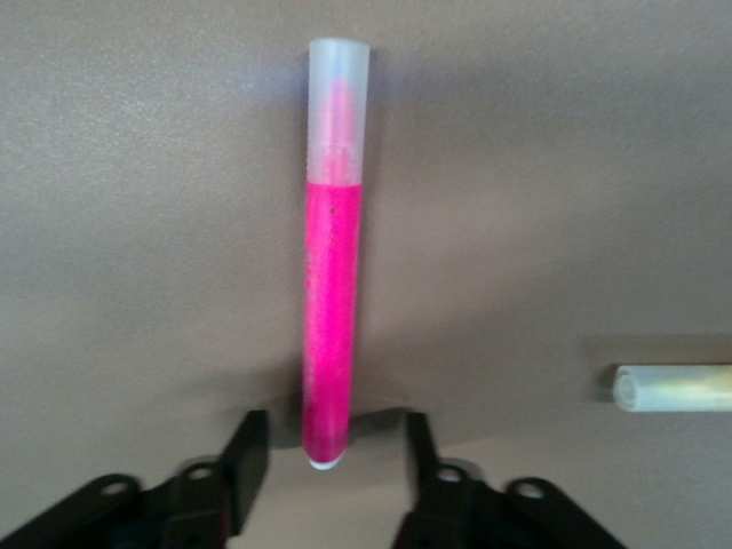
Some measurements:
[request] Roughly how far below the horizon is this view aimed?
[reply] ~71°.
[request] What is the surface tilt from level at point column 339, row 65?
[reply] ~4°.
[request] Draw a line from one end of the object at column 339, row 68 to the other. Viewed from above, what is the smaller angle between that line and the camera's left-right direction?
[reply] ~87°.
